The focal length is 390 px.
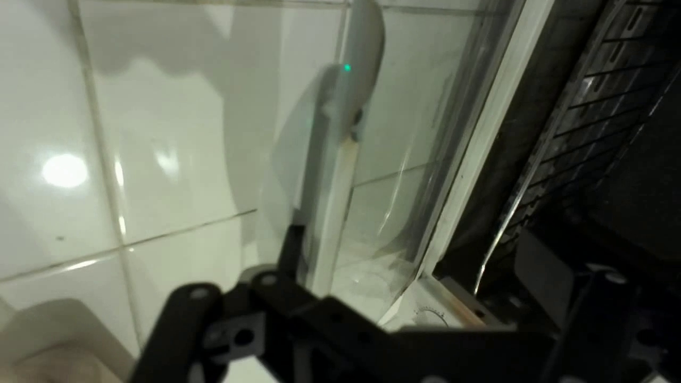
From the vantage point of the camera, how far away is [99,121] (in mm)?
151

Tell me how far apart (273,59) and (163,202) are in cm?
8.6

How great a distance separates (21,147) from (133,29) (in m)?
0.058

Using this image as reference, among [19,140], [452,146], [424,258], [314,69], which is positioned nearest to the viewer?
[19,140]

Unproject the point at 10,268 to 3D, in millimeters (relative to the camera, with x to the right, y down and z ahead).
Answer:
(-136, 31, 161)

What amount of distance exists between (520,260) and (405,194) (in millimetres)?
159

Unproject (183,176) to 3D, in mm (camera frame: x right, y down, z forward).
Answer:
(-76, -8, 186)

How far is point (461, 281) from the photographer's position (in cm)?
35.0

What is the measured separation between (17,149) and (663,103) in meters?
0.479

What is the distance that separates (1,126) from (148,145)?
0.048 metres

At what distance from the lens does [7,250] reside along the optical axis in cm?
15.6

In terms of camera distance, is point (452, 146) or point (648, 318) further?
point (452, 146)

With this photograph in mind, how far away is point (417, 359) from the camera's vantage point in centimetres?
7.5

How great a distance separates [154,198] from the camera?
0.601ft

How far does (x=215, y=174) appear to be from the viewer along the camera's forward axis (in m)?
0.197

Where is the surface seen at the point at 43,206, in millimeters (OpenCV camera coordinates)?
(-119, 5, 155)

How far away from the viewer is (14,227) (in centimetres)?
15.3

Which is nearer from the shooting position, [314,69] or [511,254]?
[314,69]

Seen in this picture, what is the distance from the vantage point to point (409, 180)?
0.308 meters

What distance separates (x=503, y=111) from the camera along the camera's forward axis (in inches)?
10.12

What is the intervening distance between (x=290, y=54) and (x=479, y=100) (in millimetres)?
135

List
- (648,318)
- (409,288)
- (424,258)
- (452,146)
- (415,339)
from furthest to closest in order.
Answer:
(409,288) → (424,258) → (452,146) → (648,318) → (415,339)
